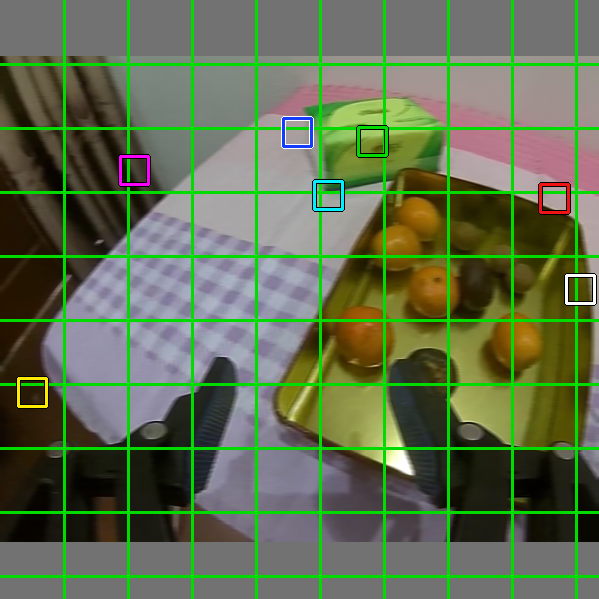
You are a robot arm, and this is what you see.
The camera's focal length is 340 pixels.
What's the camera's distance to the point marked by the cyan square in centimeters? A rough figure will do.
The depth is 34 centimeters.
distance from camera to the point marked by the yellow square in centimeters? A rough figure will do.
Depth: 82 centimeters.
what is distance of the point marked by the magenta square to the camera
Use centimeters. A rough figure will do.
Maybe 97 centimeters.
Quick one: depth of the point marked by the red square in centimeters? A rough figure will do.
I'd estimate 30 centimeters.
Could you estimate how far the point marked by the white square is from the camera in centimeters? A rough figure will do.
19 centimeters or so.
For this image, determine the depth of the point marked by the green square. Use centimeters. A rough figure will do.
30 centimeters.
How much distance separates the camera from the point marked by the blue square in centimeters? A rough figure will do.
Its depth is about 43 centimeters.
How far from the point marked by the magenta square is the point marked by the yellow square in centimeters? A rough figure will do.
Around 82 centimeters, point to point.
